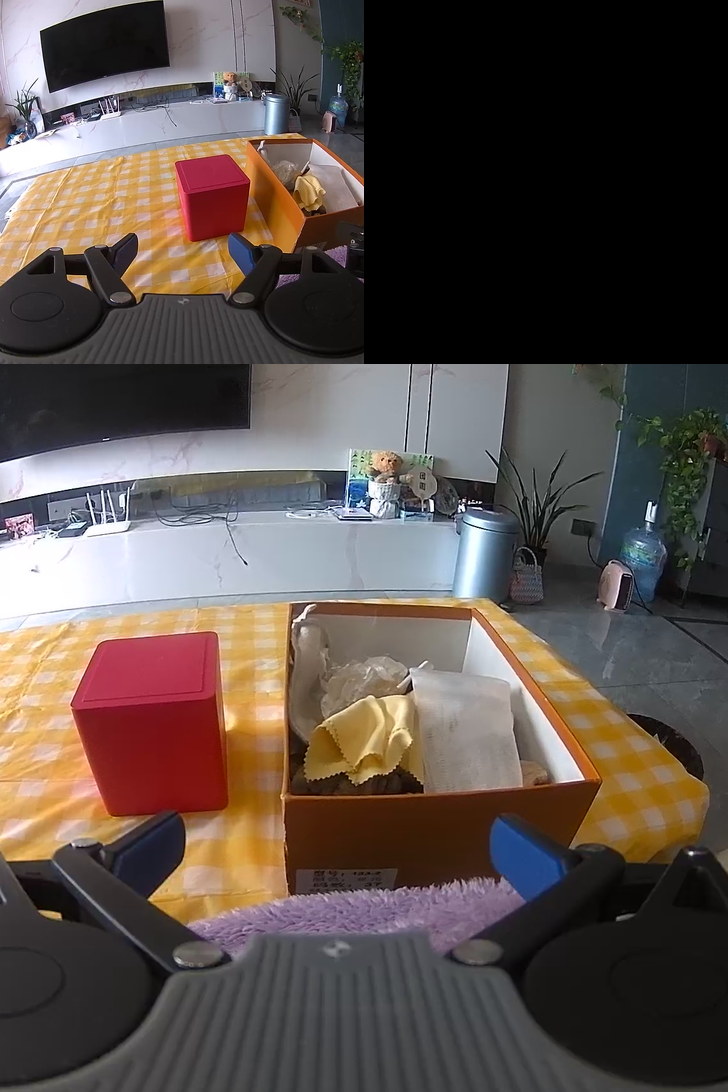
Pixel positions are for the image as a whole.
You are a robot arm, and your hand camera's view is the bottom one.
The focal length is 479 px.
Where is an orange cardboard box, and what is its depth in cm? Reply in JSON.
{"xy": [443, 828], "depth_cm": 28.8}
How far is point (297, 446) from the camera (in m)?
1.852
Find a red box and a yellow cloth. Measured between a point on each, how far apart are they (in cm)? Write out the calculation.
Red box: pixel (154, 724), depth ~ 34.5 cm
Yellow cloth: pixel (367, 742), depth ~ 34.3 cm
Offset across the image ~ 16.1 cm
Depth offset = 34.5 - 34.3 = 0.2 cm
Distance = sqrt(offset across the image**2 + depth offset**2) = sqrt(16.1**2 + 0.2**2) = 16.1 cm
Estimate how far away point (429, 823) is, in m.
0.284
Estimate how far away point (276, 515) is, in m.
1.908
